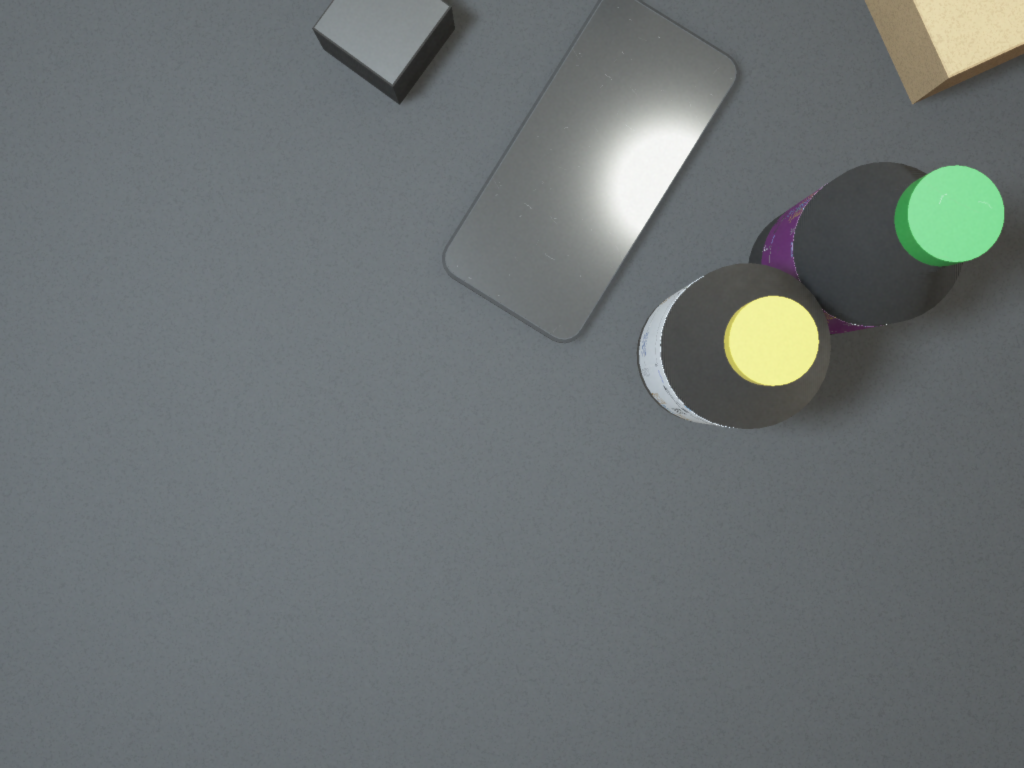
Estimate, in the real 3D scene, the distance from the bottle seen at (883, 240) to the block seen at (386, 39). 25.6 centimeters
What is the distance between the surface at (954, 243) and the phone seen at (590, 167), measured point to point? 25.1 centimeters
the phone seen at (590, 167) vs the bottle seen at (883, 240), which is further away The phone
